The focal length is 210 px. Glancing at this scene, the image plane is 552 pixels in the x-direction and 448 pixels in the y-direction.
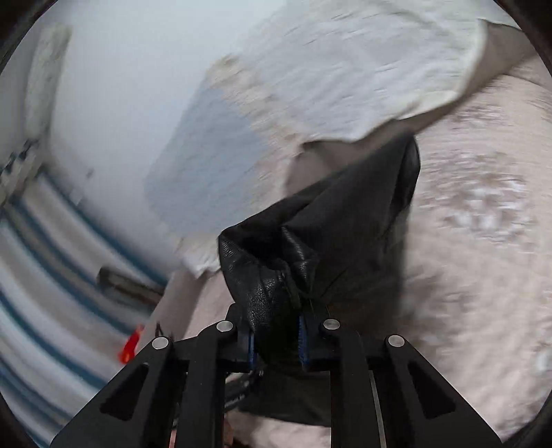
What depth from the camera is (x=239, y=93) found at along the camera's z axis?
1.715 ft

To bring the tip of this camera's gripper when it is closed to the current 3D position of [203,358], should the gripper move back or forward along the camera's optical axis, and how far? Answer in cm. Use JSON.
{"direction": "back", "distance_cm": 7.0}

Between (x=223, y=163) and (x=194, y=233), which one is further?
(x=194, y=233)

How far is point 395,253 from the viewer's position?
285 millimetres

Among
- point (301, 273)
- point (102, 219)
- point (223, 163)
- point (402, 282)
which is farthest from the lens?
point (102, 219)

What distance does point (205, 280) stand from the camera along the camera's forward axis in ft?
2.90

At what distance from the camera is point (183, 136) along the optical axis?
0.65 m

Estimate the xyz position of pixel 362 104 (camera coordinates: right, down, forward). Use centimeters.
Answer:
(21.2, -30.4, 41.2)

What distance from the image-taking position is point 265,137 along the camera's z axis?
1.809ft

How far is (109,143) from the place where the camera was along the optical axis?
2.588 feet

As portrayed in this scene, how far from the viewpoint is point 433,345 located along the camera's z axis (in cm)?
15.9

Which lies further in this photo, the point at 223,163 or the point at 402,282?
the point at 223,163

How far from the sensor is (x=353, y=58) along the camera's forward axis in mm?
361

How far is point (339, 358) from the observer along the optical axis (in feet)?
0.20

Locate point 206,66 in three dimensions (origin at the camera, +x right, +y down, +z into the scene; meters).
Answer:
(-0.234, -0.564, 0.537)

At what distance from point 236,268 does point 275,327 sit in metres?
0.03

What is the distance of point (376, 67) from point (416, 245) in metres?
0.42

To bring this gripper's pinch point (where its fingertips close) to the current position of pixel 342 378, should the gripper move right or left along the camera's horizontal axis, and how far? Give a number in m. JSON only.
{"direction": "right", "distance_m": 0.020}

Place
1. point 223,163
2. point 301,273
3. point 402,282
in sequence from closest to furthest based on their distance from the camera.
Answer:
point 301,273 < point 402,282 < point 223,163

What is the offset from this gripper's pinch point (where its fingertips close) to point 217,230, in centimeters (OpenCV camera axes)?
(-20.5, -3.7, 61.4)

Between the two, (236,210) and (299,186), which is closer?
(299,186)

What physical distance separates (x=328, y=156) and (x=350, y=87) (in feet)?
0.70

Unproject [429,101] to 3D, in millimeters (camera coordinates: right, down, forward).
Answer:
(366, -306, 327)

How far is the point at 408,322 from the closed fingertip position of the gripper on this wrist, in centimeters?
19.8

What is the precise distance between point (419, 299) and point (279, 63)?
61.5cm

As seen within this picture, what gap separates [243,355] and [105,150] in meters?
1.26

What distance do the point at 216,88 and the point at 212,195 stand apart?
1.184 feet
